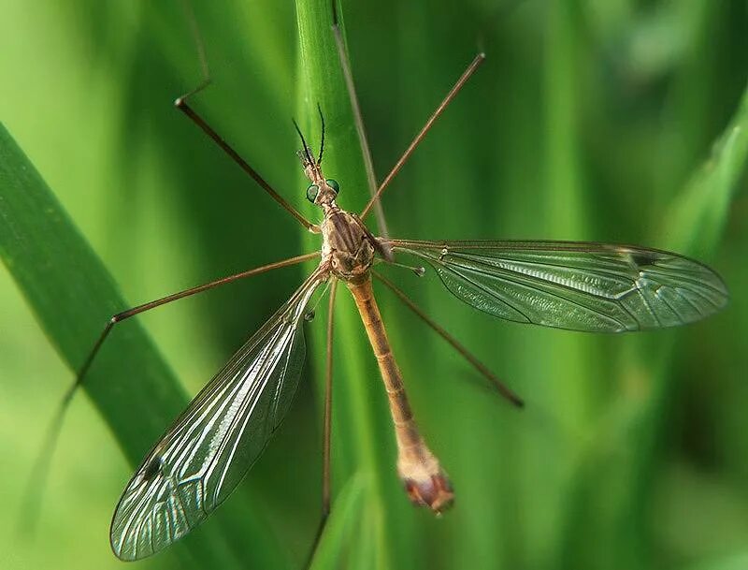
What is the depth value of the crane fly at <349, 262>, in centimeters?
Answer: 6.9
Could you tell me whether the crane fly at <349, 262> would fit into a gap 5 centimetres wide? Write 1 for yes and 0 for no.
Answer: 1
